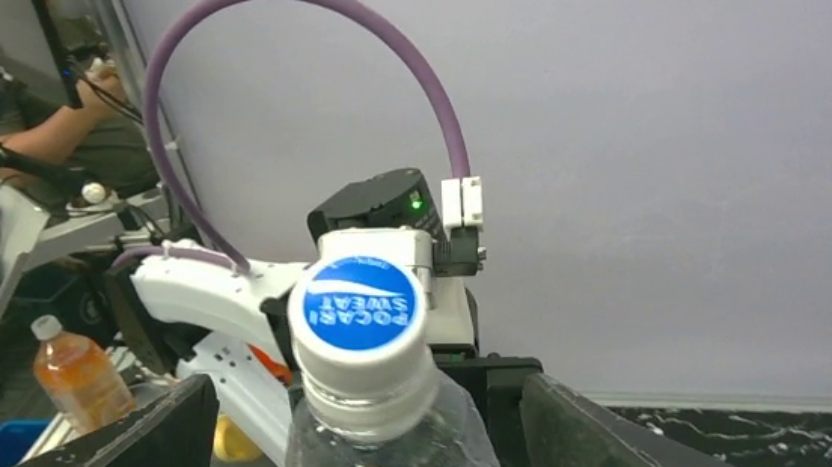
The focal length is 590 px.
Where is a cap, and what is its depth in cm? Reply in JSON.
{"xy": [356, 308], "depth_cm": 12.3}
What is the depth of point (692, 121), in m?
0.589
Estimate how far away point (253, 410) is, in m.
0.548
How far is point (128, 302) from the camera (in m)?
0.511
